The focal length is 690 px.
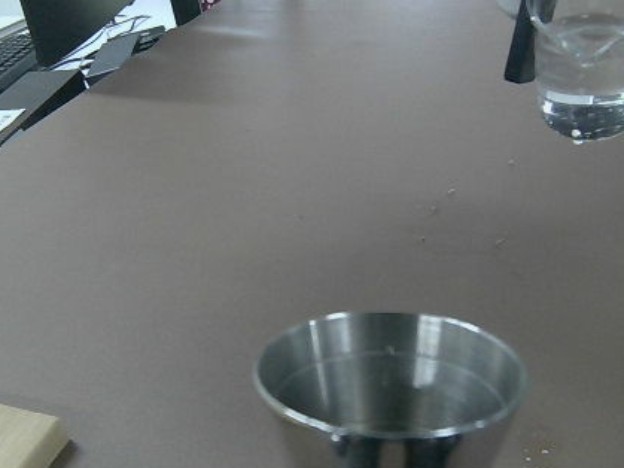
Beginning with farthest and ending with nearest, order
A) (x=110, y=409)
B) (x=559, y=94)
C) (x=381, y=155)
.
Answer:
(x=381, y=155)
(x=110, y=409)
(x=559, y=94)

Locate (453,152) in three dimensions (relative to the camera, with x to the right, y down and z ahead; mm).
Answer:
(117, -67, 569)

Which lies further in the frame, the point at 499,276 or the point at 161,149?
the point at 161,149

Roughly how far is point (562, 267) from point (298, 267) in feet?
0.554

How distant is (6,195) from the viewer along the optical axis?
0.598 meters

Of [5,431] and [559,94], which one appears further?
[5,431]

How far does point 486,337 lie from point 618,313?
29.4cm

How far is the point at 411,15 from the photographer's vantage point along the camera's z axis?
2.890ft

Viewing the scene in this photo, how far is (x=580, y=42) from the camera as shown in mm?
277

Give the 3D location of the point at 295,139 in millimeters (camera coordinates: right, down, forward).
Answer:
(-15, -85, 625)

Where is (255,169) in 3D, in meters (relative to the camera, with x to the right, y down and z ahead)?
(-0.047, -0.054, 0.585)

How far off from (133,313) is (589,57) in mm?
305

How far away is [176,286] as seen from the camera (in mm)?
461

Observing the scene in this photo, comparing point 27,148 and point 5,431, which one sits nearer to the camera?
point 5,431

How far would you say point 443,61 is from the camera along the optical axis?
73.8 centimetres

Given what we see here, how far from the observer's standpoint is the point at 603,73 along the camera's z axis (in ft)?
0.918

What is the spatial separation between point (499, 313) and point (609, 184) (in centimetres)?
17.0

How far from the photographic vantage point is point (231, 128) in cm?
65.9

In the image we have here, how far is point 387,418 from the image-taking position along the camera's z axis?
142 millimetres

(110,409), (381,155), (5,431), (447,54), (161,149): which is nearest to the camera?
(5,431)

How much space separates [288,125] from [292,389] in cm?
53.6

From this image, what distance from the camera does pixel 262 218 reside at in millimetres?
520

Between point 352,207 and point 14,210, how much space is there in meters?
0.279
